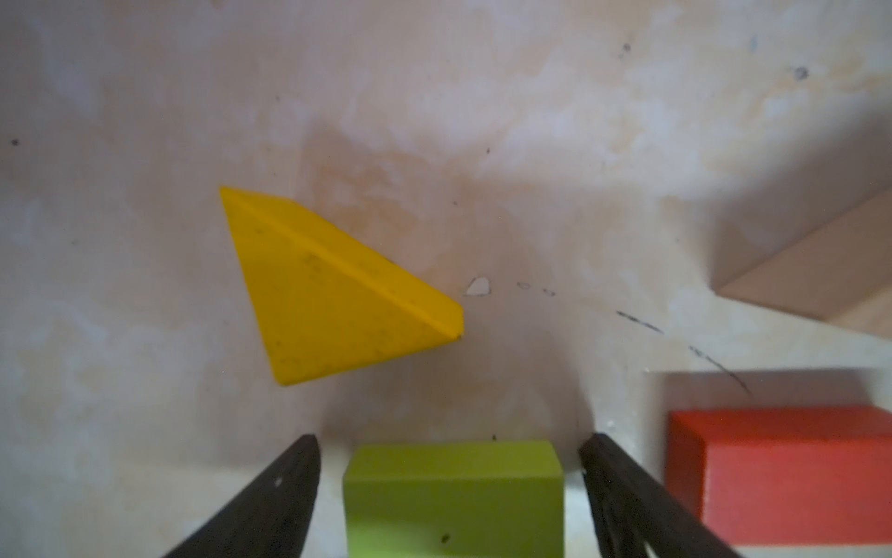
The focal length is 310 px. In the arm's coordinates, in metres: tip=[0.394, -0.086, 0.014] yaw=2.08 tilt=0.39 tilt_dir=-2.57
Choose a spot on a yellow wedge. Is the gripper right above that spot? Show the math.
Yellow wedge: pixel (332, 289)
Spot straight below the gripper: (451, 453)
Offset right in the image ≈ -0.024 m
Offset up in the image ≈ 0.050 m
Image right, in the arm's axes = (cos(yaw), sin(yaw)) = (cos(2.08), sin(2.08)) = (-0.487, 0.873)
Image up, in the arm's axes = (-sin(yaw), cos(yaw)) = (-0.873, -0.487)
Move = offset right × image right + offset up × image up = -0.024 × (-0.487, 0.873) + 0.050 × (-0.873, -0.487) = (-0.032, -0.045) m
New position = tip + move = (0.394, -0.086) + (-0.032, -0.045) = (0.362, -0.131) m
Distance to move = √((-0.032)² + (-0.045)²) = 0.055 m
Lined up (within 0.02 m)? 0.055 ≥ 0.02, so no
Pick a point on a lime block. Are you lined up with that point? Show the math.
Lime block: pixel (454, 496)
Spot straight below the gripper: (451, 453)
Offset right in the image ≈ 0.001 m
Offset up in the image ≈ -0.005 m
Image right, in the arm's axes = (cos(yaw), sin(yaw)) = (cos(2.08), sin(2.08)) = (-0.487, 0.873)
Image up, in the arm's axes = (-sin(yaw), cos(yaw)) = (-0.873, -0.487)
Move = offset right × image right + offset up × image up = 0.001 × (-0.487, 0.873) + (-0.005) × (-0.873, -0.487) = (0.004, 0.003) m
New position = tip + move = (0.394, -0.086) + (0.004, 0.003) = (0.398, -0.083) m
Distance to move = √(0.004² + 0.003²) = 0.005 m
Lined up (within 0.02 m)? 0.005 < 0.02, so yes
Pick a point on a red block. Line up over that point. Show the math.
Red block: pixel (782, 469)
Spot straight below the gripper: (451, 453)
Offset right in the image ≈ 0.085 m
Offset up in the image ≈ 0.004 m
Image right, in the arm's axes = (cos(yaw), sin(yaw)) = (cos(2.08), sin(2.08)) = (-0.487, 0.873)
Image up, in the arm's axes = (-sin(yaw), cos(yaw)) = (-0.873, -0.487)
Move = offset right × image right + offset up × image up = 0.085 × (-0.487, 0.873) + 0.004 × (-0.873, -0.487) = (-0.045, 0.072) m
New position = tip + move = (0.394, -0.086) + (-0.045, 0.072) = (0.349, -0.014) m
Distance to move = √((-0.045)² + 0.072²) = 0.085 m
Lined up to begin with (within 0.02 m)? 0.085 ≥ 0.02, so no
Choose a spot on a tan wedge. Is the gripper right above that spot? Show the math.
Tan wedge: pixel (811, 269)
Spot straight below the gripper: (451, 453)
Offset right in the image ≈ 0.086 m
Offset up in the image ≈ 0.053 m
Image right, in the arm's axes = (cos(yaw), sin(yaw)) = (cos(2.08), sin(2.08)) = (-0.487, 0.873)
Image up, in the arm's axes = (-sin(yaw), cos(yaw)) = (-0.873, -0.487)
Move = offset right × image right + offset up × image up = 0.086 × (-0.487, 0.873) + 0.053 × (-0.873, -0.487) = (-0.088, 0.049) m
New position = tip + move = (0.394, -0.086) + (-0.088, 0.049) = (0.306, -0.037) m
Distance to move = √((-0.088)² + 0.049²) = 0.101 m
Lined up (within 0.02 m)? 0.101 ≥ 0.02, so no
